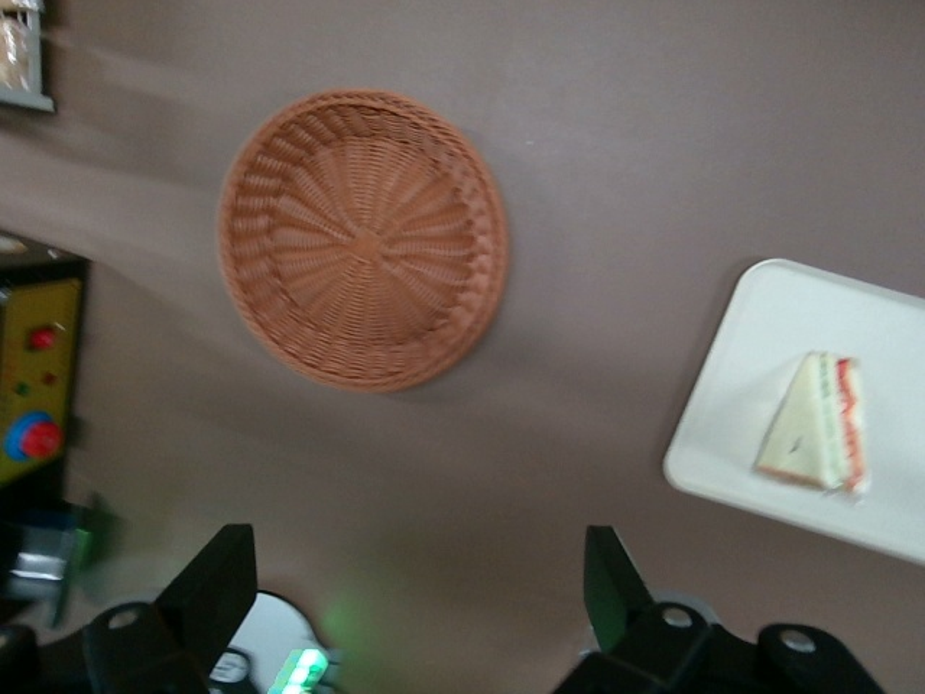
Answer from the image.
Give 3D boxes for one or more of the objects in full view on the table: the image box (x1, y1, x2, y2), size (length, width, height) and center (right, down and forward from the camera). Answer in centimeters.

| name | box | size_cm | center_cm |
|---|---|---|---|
| round wicker basket | [220, 91, 509, 392] | [28.3, 28.3, 5.8] | [-9.9, -10.2, 57.8] |

